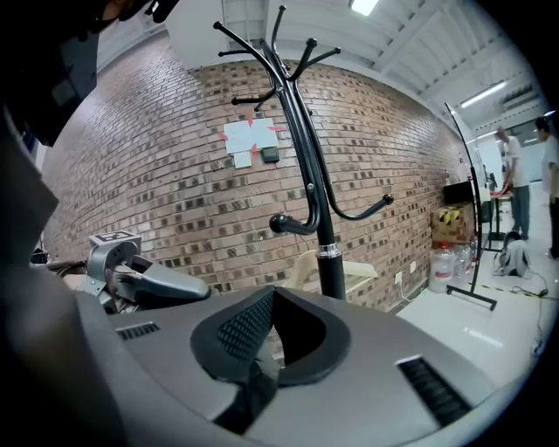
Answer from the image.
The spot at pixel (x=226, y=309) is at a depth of 65 millimeters.
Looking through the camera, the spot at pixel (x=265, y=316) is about 87 millimeters away.
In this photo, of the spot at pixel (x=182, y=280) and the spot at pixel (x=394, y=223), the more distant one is the spot at pixel (x=394, y=223).
